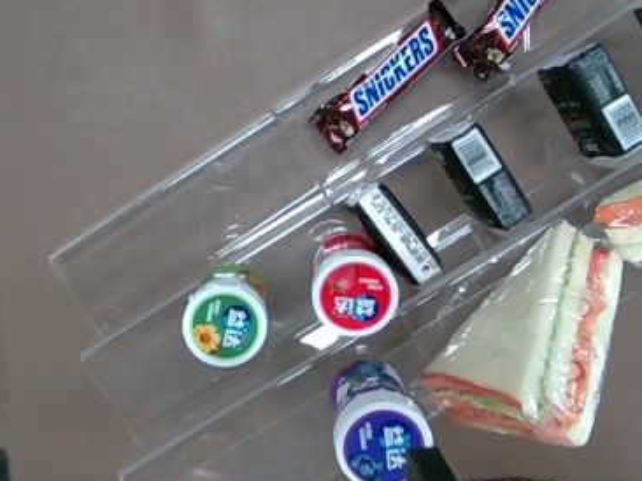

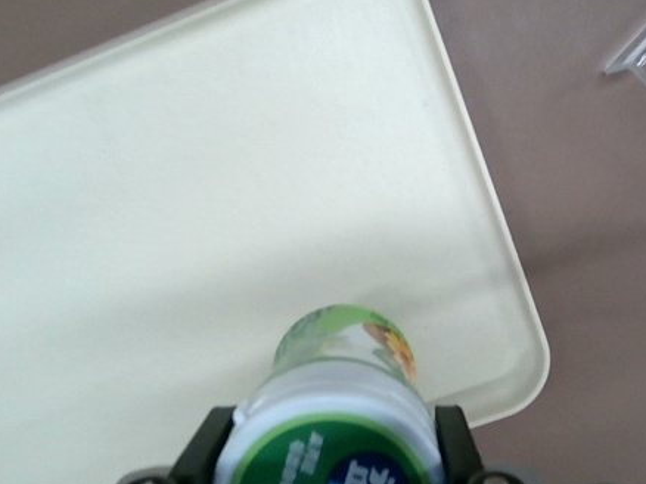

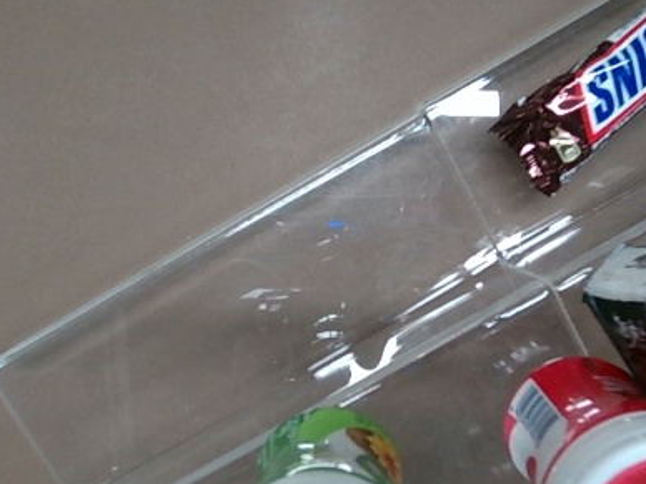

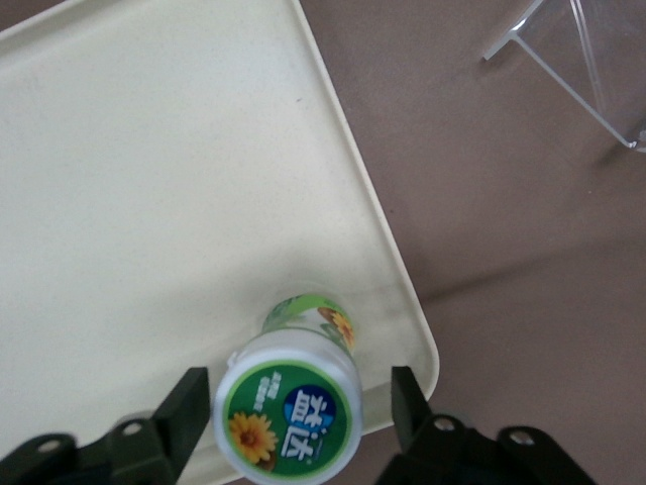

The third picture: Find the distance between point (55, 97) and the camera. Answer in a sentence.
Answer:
The estimated depth of point (55, 97) from the camera is 324 mm.
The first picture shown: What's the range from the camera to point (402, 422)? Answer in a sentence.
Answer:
The camera depth at point (402, 422) is 387 mm.
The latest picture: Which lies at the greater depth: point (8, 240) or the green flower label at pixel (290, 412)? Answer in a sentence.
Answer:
Between point (8, 240) and the green flower label at pixel (290, 412), the object deeper in the scene is point (8, 240).
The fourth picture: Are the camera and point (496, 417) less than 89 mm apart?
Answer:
No.
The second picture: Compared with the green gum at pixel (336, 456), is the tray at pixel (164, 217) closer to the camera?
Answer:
No.
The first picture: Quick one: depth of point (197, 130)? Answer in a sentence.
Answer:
Point (197, 130) appears at a camera distance of 584 mm.
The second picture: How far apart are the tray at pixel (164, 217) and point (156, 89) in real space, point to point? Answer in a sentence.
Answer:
In the real scene, the tray at pixel (164, 217) and point (156, 89) are separated by 72 mm, point to point.
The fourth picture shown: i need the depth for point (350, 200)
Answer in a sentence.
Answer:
The camera sees point (350, 200) at a depth of 208 mm.
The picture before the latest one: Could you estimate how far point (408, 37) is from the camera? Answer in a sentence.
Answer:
The camera depth at point (408, 37) is 313 mm.
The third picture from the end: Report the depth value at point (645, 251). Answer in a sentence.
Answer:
The distance from the camera to point (645, 251) is 304 mm.
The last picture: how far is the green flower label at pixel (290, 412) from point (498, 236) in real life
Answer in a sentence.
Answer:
Going straight from point (498, 236) to the green flower label at pixel (290, 412) covers 143 mm.
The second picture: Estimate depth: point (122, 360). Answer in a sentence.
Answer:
The depth of point (122, 360) is 351 mm.
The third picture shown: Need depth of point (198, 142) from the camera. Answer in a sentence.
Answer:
In camera coordinates, point (198, 142) has a depth of 320 mm.
